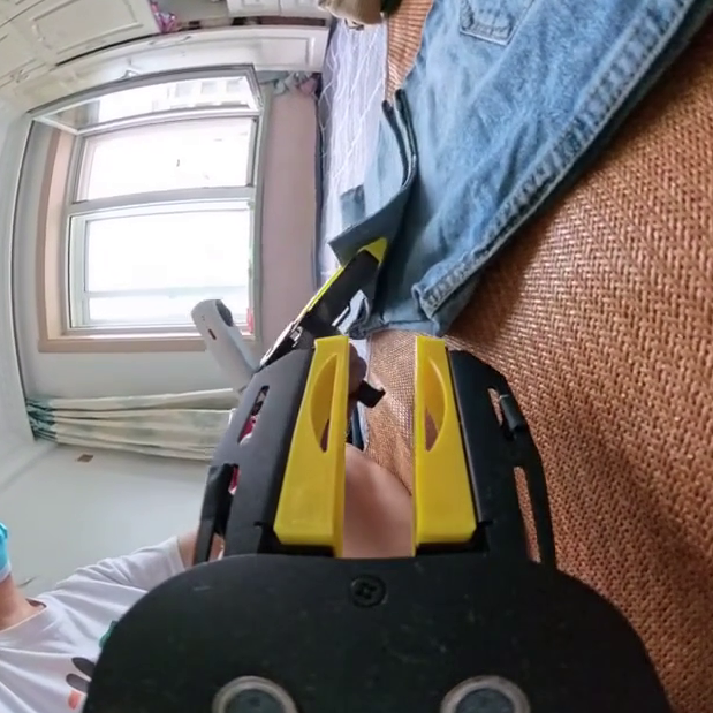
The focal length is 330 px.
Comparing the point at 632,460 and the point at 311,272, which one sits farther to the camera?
the point at 311,272

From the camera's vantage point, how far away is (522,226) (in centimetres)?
16.4

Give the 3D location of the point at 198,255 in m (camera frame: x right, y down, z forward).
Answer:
(-1.235, -0.765, 2.324)

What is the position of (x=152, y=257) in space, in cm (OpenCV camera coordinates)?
(-164.5, -76.5, 229.1)

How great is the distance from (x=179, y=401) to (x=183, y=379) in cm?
18.9

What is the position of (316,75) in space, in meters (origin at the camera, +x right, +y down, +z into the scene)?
(-0.325, -1.841, 1.688)

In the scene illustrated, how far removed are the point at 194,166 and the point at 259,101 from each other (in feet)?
2.286

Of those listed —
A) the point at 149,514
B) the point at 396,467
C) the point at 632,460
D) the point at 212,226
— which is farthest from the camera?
the point at 212,226

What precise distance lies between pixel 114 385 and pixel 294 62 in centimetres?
247.3

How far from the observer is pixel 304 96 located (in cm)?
183.6

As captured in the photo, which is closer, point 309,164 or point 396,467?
point 396,467

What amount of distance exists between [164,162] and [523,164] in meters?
2.869

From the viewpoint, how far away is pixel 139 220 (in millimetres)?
2206

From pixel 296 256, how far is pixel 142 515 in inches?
72.57

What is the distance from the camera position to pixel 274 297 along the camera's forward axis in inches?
83.50

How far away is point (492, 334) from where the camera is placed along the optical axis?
20.9 cm

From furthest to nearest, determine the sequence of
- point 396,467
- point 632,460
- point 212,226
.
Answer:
1. point 212,226
2. point 396,467
3. point 632,460

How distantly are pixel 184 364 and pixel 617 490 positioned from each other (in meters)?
2.405

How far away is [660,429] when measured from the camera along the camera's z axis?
88mm

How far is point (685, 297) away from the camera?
76 millimetres

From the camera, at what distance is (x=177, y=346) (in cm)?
210.4

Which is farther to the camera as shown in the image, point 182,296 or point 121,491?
point 182,296

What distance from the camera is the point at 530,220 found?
0.518ft
